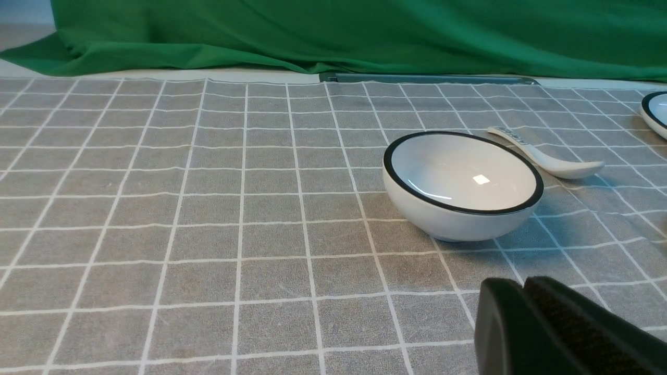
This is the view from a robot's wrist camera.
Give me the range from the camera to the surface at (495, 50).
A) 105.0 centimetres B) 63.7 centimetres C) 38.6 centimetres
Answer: B
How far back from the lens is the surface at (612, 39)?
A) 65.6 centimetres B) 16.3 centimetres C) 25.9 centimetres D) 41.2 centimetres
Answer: A
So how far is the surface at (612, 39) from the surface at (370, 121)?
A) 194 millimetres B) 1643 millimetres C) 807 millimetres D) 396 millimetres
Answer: D
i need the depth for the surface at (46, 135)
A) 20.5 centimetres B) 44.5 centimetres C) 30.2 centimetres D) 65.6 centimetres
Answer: B
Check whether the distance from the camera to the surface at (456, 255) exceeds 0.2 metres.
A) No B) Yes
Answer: B
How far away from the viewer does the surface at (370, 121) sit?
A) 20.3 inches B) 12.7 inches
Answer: A
